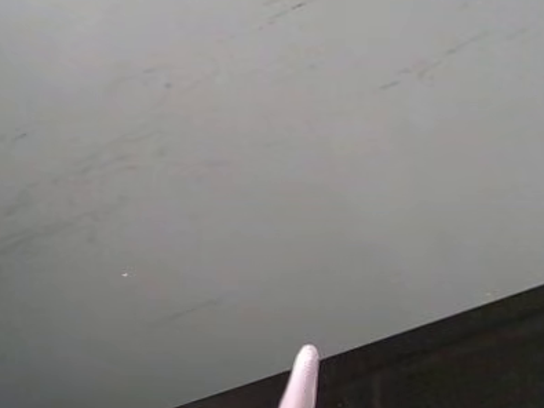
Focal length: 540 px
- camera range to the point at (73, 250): 750 millimeters
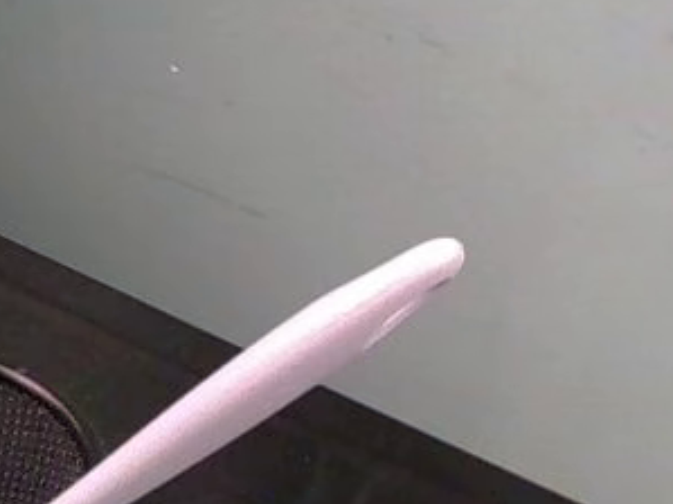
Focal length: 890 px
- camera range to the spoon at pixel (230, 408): 124 millimeters
